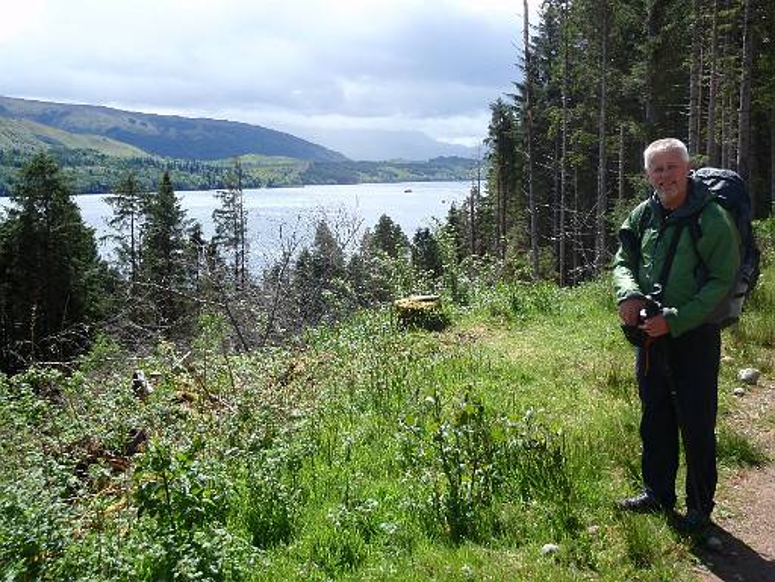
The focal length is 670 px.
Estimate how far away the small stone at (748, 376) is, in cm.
730.1
